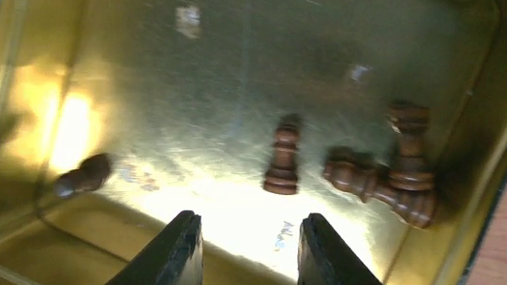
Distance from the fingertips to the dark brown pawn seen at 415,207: 3.0 inches.
